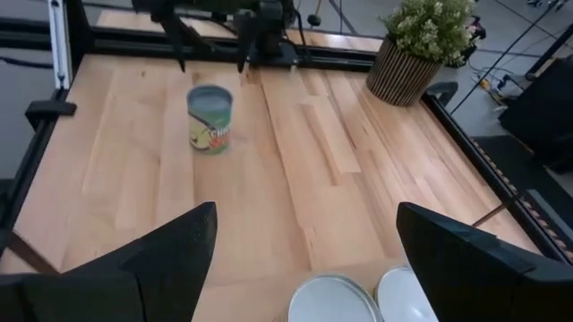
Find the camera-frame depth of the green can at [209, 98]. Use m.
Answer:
0.416m
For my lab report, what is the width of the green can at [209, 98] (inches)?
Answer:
2.3in
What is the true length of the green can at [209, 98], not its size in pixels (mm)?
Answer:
101mm
